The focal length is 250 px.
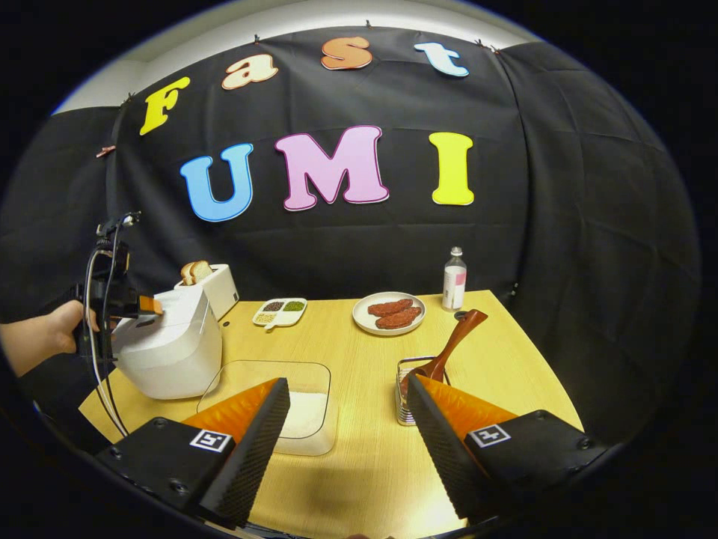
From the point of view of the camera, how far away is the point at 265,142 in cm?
68.5

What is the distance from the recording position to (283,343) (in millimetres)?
572

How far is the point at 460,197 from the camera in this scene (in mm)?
772

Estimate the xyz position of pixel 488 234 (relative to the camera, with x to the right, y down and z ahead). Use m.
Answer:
(0.499, -0.153, 0.818)

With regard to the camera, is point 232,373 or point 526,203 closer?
point 232,373

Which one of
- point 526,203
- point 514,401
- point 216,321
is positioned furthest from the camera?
point 526,203

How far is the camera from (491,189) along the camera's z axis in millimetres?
758

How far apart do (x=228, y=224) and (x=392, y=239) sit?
1.975ft

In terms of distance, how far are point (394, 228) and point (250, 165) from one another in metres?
0.571

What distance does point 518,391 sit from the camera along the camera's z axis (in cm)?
31.5

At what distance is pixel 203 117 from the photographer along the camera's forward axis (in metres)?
0.579

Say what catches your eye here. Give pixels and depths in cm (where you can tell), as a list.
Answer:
- yellow wooden table (359, 360): 49.1 cm
- small bottle (455, 281): 60.9 cm
- white rice cooker (172, 347): 30.1 cm
- wooden spoon (458, 333): 32.4 cm
- wire chopstick holder (407, 385)

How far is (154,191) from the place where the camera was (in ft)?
2.073

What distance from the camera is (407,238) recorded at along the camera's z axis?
0.821 metres

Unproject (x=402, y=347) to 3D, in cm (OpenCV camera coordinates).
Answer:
(10.1, 20.2, 51.9)

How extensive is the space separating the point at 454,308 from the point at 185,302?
2.271 feet

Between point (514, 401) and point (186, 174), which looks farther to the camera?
point (186, 174)

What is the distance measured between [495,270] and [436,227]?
13.27 inches
